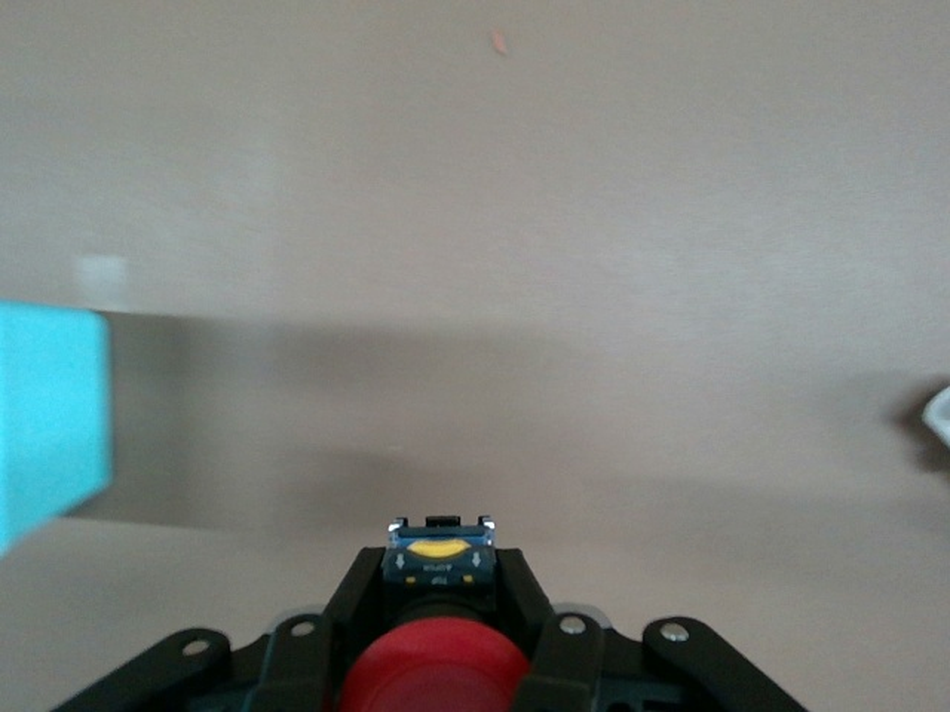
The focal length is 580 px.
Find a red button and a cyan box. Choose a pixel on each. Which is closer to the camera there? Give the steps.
Red button: at (434, 675), depth ≈ 10.5 cm
Cyan box: at (46, 423), depth ≈ 25.7 cm
Comparison: 10.5 < 25.7
Answer: red button
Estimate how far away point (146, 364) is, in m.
0.293
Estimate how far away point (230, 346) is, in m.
0.289
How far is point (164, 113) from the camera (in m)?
0.280
